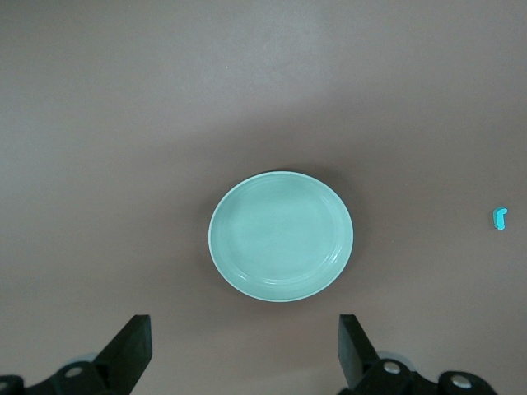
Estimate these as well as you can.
range to the blue plate near x=281, y=230 from gripper tips: 29.2cm
